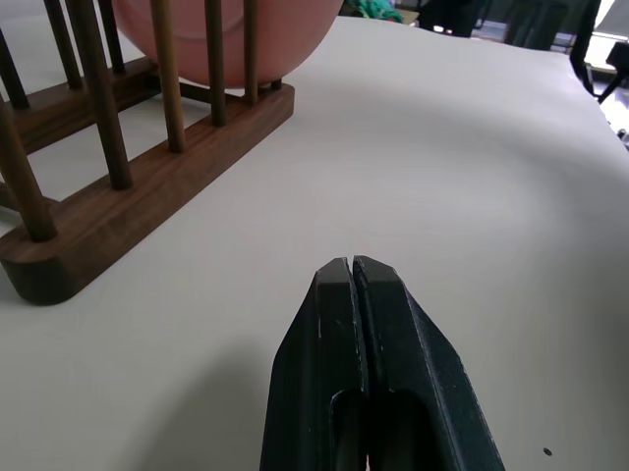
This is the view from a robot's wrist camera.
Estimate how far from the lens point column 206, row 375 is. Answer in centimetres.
Roughly 11.9 centimetres.
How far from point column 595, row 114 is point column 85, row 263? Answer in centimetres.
roughly 44.1 centimetres
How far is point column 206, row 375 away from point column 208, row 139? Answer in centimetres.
Somewhere around 13.0 centimetres.
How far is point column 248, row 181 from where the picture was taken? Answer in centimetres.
Close to 21.1 centimetres.
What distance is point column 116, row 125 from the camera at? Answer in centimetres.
15.0 centimetres, roughly.
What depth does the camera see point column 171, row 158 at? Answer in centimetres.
The camera is 18.6 centimetres from point column 171, row 158.
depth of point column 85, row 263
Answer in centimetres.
Around 14.1 centimetres.
